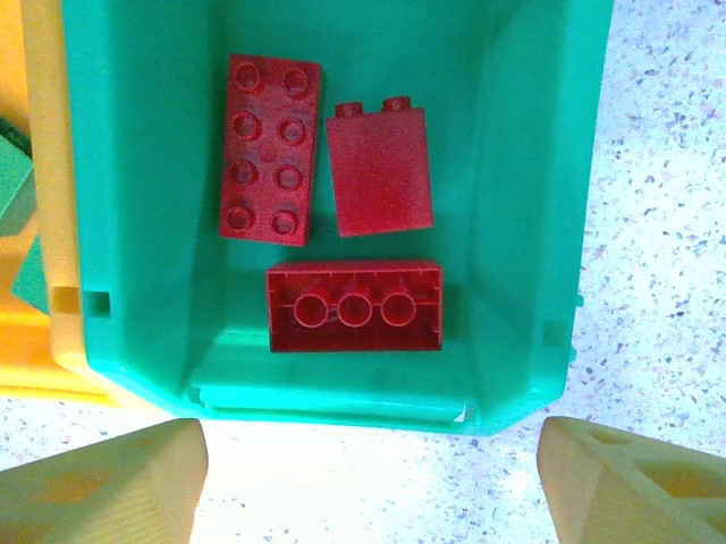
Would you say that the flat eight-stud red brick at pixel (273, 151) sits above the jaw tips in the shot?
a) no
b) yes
b)
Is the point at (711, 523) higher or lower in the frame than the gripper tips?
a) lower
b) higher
a)
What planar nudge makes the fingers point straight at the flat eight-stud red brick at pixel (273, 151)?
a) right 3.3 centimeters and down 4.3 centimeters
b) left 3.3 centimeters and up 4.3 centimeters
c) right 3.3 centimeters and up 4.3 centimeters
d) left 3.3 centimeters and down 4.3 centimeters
b)
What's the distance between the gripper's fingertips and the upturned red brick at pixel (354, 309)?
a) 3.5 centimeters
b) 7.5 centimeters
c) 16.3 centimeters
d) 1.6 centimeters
b)
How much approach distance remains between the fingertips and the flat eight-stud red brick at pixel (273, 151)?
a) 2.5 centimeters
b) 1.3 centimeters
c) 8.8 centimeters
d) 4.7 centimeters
c)
